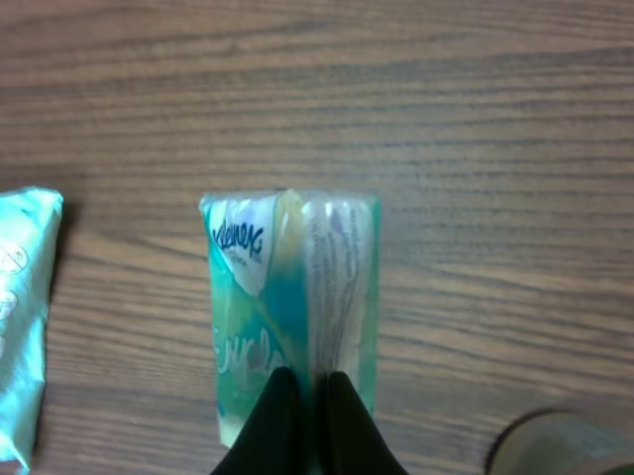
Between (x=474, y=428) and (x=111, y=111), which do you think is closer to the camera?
(x=474, y=428)

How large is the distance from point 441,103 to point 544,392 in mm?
146

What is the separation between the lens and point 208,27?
0.22 m

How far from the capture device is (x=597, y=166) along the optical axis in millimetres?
205

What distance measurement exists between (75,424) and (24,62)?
0.18m

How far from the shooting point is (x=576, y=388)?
0.638ft

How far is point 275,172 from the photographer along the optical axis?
0.21m

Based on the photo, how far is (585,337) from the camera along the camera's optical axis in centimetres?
19.7

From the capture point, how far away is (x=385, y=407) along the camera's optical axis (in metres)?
0.20

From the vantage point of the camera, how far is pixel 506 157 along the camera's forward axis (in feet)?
0.68

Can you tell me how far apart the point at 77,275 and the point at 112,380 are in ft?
0.17

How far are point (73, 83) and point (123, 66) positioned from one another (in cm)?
2.7

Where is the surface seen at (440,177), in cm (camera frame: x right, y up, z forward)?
(6.0, 2.9, 20.7)

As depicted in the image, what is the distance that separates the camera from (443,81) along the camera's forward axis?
21.2 centimetres

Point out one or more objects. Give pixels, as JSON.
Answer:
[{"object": "Kleenex pack", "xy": [288, 290]}]

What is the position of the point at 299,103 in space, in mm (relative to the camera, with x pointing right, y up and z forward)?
(-9, 67, 213)
